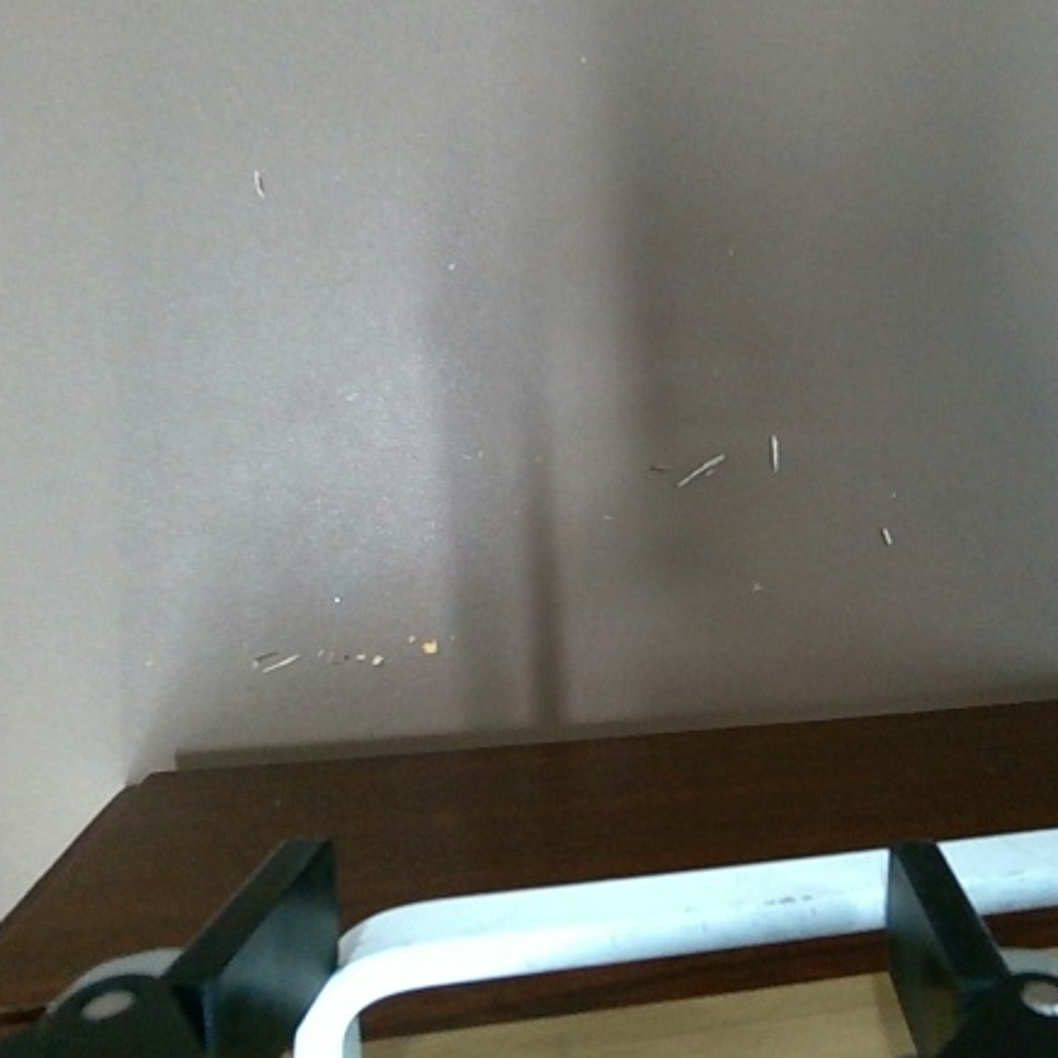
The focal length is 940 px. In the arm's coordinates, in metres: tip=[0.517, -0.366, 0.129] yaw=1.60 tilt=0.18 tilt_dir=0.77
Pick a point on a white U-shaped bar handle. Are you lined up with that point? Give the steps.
White U-shaped bar handle: pixel (607, 923)
Where the gripper would land: (613, 865)
Offset right in the image ≈ -0.002 m
Offset up in the image ≈ 0.001 m
Image right, in the arm's axes = (cos(yaw), sin(yaw)) = (cos(1.60), sin(1.60)) = (-0.029, 1.000)
Image up, in the arm's axes = (-sin(yaw), cos(yaw)) = (-1.000, -0.029)
Move = offset right · image right + offset up · image up = -0.002 · (-0.029, 1.000) + 0.001 · (-1.000, -0.029) = (-0.001, -0.002) m
Target = tip + move = (0.517, -0.366) + (-0.001, -0.002) = (0.516, -0.368) m
Distance to move = √((-0.001)² + (-0.002)²) = 0.002 m
Lined up (within 0.02 m)? 0.002 < 0.02, so yes
